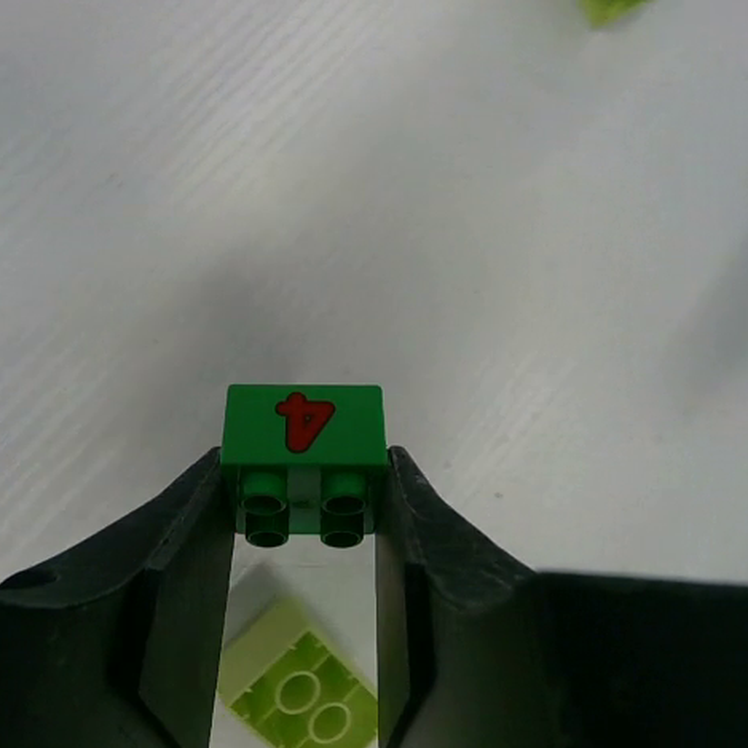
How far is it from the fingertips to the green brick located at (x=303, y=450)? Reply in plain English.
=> Approximately 3.1 cm.
